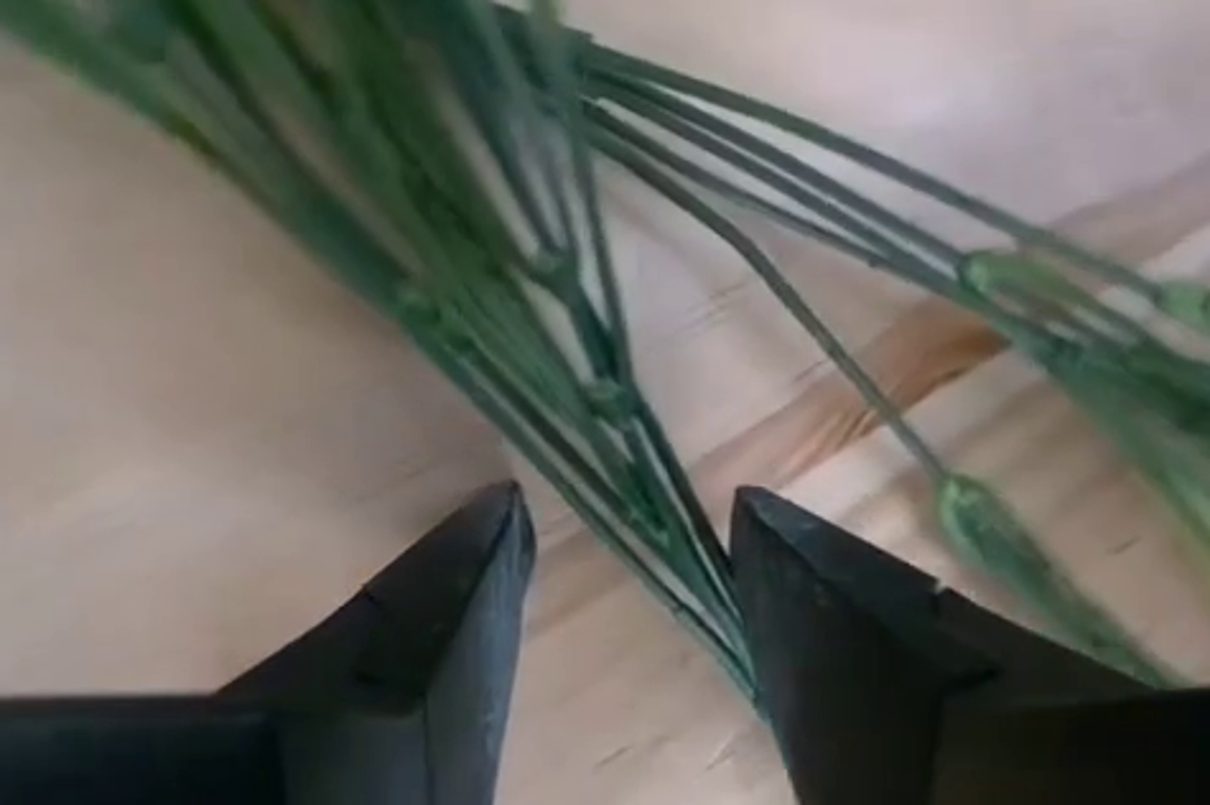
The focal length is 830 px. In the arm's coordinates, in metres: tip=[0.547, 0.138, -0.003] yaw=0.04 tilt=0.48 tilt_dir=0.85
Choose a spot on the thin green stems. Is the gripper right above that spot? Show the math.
Thin green stems: pixel (683, 551)
Where the gripper would land: (632, 513)
Gap right in the picture ≈ 0.004 m
Gap up in the picture ≈ -0.004 m
Picture right, in the arm's axes = (cos(yaw), sin(yaw)) = (cos(0.04), sin(0.04)) = (0.999, 0.040)
Picture up, in the arm's axes = (-sin(yaw), cos(yaw)) = (-0.040, 0.999)
Move = gap right · picture right + gap up · picture up = 0.004 · (0.999, 0.040) + (-0.004) · (-0.040, 0.999) = (0.004, -0.004) m
New position = tip + move = (0.547, 0.138) + (0.004, -0.004) = (0.551, 0.134) m
Length of the move = √(0.004² + (-0.004)²) = 0.006 m
Lined up (within 0.02 m)? 0.006 < 0.02, so yes
